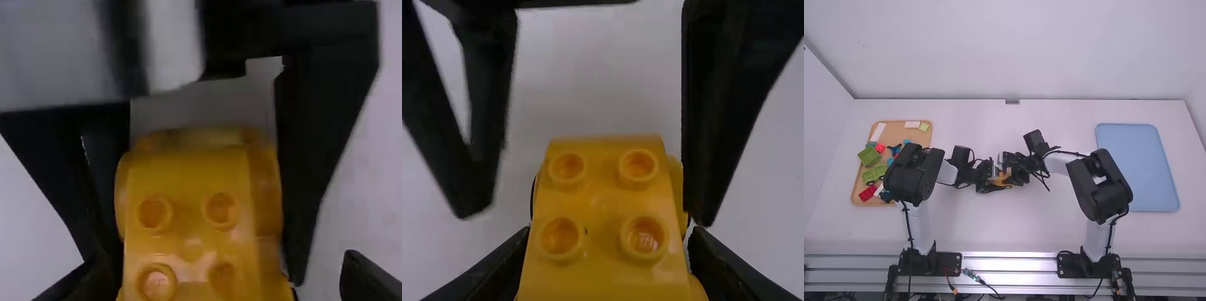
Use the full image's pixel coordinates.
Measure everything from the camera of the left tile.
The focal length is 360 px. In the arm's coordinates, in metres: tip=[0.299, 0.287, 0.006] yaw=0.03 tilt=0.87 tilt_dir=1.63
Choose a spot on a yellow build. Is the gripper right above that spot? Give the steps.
Yellow build: pixel (196, 239)
Going straight down, the gripper lands at: (227, 273)
Error right in the image ~ -0.008 m
Error up in the image ~ 0.008 m
Image right, in the arm's axes = (cos(yaw), sin(yaw)) = (cos(0.03), sin(0.03)) = (1.000, 0.030)
Image up, in the arm's axes = (-sin(yaw), cos(yaw)) = (-0.030, 1.000)
Move = error right * image right + error up * image up = -0.008 * (1.000, 0.030) + 0.008 * (-0.030, 1.000) = (-0.008, 0.008) m
New position = tip + move = (0.299, 0.287) + (-0.008, 0.008) = (0.291, 0.295) m
Distance to move = sqrt((-0.008)**2 + 0.008**2) = 0.011 m
Lined up (within 0.02 m)? 0.011 < 0.02, so yes
